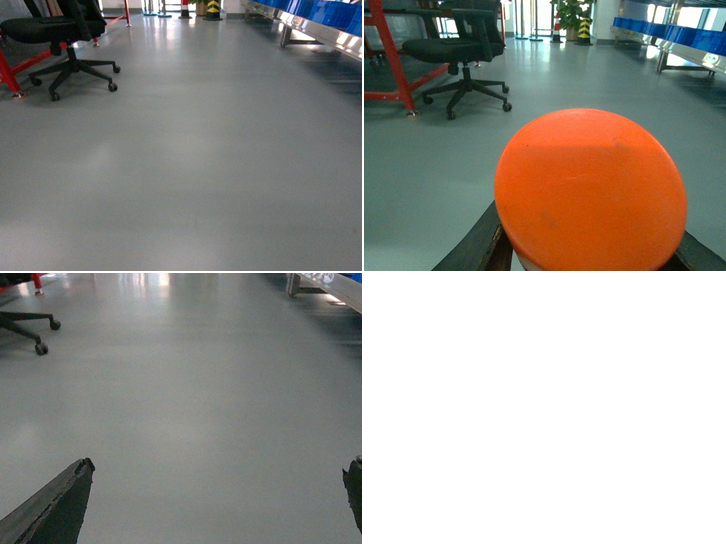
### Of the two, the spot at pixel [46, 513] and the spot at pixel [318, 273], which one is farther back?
The spot at pixel [318, 273].

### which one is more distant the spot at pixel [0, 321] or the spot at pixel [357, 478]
The spot at pixel [0, 321].

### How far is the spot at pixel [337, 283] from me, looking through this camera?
1.46 m.

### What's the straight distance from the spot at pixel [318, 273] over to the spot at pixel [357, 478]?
1.89 m.

